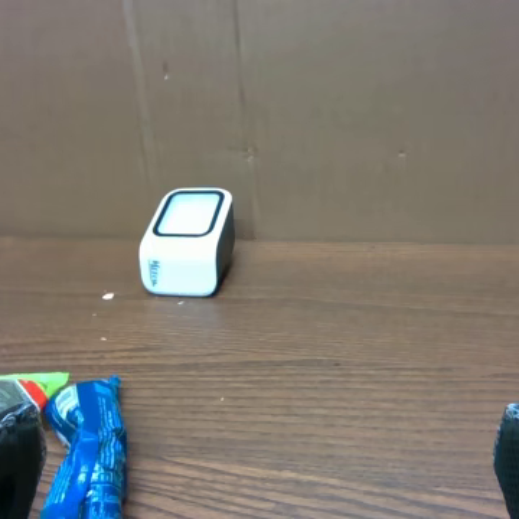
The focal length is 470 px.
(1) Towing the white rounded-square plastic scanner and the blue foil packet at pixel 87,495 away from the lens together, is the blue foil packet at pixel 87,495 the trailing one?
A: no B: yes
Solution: B
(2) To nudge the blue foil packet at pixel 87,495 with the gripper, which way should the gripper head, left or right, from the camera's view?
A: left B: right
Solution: A
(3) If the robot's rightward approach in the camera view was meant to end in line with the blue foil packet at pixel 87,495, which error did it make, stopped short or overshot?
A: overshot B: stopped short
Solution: A
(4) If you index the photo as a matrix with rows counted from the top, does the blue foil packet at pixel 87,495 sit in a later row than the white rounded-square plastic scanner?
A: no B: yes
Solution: B
